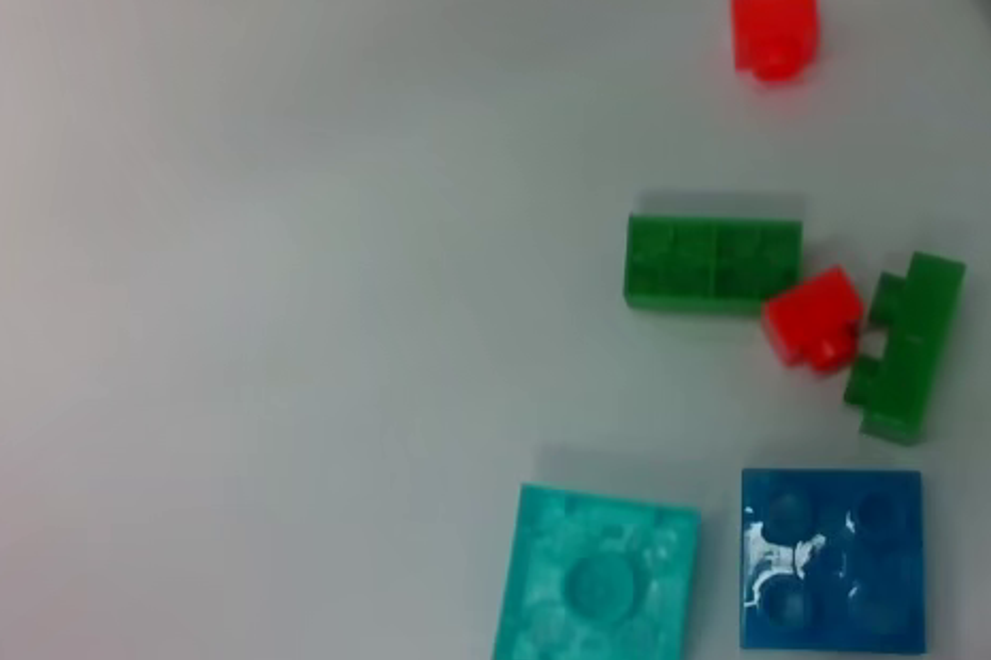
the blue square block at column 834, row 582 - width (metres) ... 0.030
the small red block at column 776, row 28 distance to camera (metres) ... 0.241
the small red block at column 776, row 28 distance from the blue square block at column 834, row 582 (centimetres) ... 10.2
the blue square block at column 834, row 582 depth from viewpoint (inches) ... 8.6
